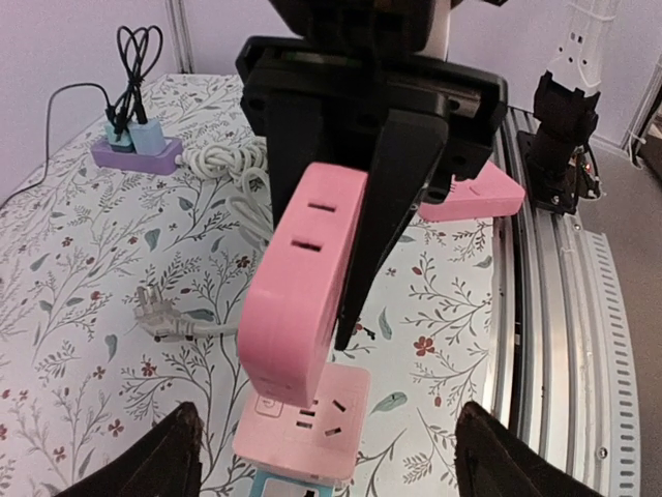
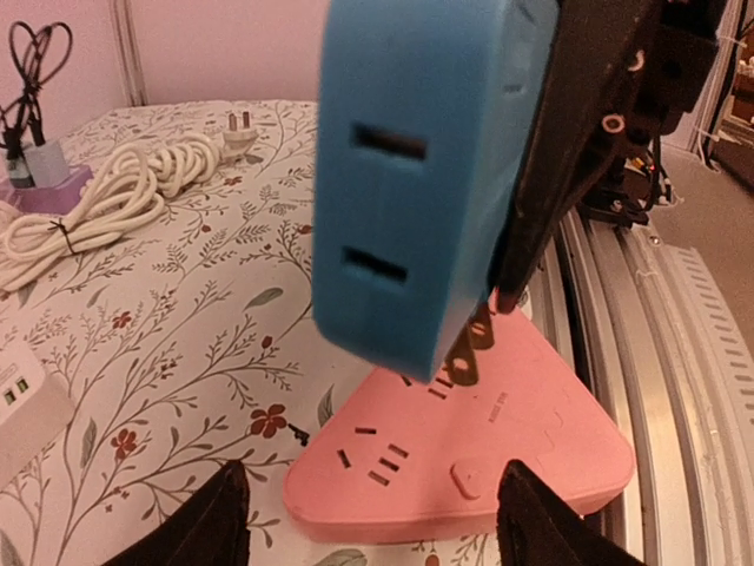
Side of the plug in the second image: left.
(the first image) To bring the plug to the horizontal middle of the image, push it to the right.
